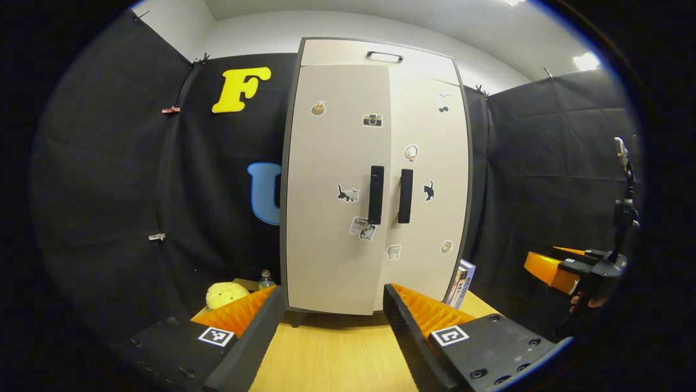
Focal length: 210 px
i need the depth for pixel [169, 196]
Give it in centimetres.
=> 70.4 centimetres.
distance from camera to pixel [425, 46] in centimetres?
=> 95.1 centimetres.
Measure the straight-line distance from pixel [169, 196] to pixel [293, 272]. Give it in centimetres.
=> 79.2 centimetres.
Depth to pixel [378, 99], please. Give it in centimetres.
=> 40.0 centimetres.
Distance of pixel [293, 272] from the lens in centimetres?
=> 43.4 centimetres.
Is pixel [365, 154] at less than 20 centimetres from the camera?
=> No.
